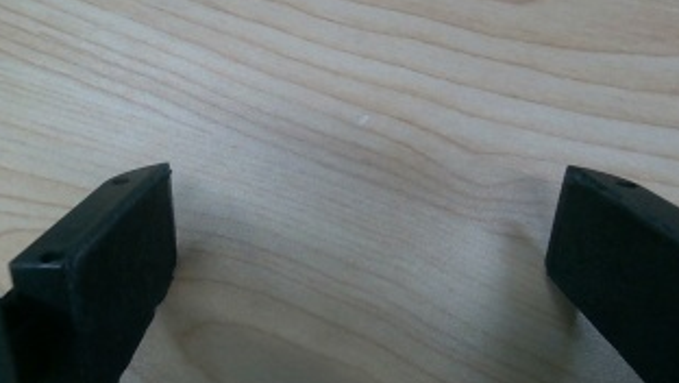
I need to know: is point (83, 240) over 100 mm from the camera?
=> no
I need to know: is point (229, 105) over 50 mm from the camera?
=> yes
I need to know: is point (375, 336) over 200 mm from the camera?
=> no
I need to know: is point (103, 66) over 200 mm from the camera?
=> no
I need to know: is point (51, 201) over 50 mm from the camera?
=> yes
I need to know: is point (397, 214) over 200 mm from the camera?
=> no
